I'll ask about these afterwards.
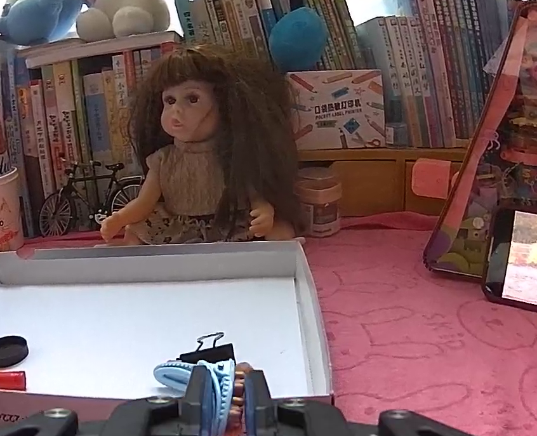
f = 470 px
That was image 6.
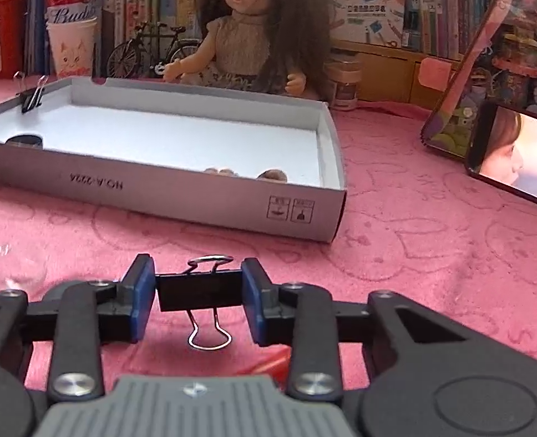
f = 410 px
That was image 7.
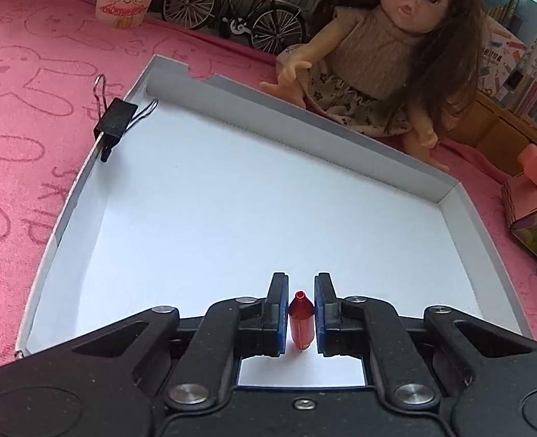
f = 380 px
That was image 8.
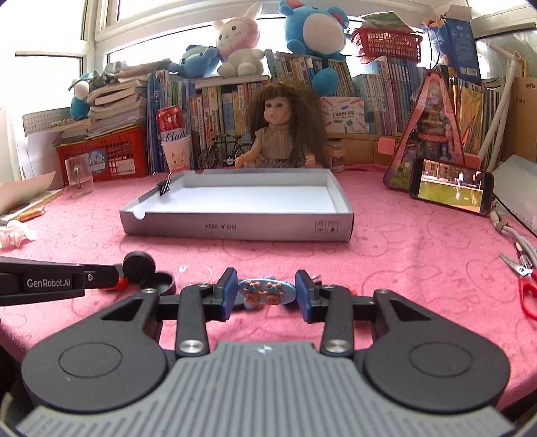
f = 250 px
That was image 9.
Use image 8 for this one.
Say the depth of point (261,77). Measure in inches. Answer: around 15.1 inches
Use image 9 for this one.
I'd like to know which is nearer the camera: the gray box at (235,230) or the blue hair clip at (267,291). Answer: the blue hair clip
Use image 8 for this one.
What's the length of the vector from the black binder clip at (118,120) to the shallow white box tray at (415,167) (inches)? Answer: around 10.1 inches
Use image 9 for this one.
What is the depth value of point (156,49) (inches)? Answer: around 29.0 inches
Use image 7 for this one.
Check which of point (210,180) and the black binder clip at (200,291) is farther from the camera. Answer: point (210,180)
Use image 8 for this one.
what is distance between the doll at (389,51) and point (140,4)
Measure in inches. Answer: around 10.1 inches
